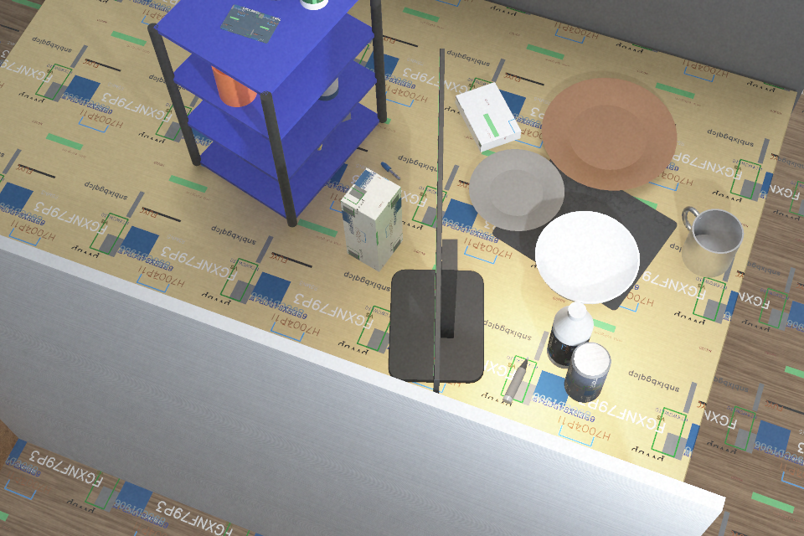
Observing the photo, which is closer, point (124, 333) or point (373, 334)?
point (124, 333)

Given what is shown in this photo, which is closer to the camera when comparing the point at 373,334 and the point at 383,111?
the point at 373,334

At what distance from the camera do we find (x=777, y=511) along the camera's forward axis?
112.60 inches

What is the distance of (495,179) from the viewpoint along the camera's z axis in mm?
2213

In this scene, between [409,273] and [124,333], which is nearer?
[124,333]

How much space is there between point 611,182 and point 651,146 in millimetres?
121

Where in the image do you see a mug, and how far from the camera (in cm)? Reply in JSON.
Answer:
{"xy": [713, 238], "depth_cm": 214.9}

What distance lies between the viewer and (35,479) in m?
2.93

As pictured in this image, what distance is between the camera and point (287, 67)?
1843 millimetres

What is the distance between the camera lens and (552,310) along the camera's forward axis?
2092 millimetres

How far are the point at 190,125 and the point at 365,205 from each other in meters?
0.39

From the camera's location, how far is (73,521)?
2.88m

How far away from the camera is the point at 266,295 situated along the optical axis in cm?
211.6

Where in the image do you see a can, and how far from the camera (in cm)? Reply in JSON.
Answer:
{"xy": [587, 372], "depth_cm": 190.6}

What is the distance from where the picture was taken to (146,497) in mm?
2903

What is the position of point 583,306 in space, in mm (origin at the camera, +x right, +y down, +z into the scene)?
(299, 63, 1901)

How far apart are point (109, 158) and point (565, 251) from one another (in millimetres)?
904

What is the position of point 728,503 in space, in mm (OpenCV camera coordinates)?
(813, 588, 2871)

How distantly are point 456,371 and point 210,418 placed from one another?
1.475 feet
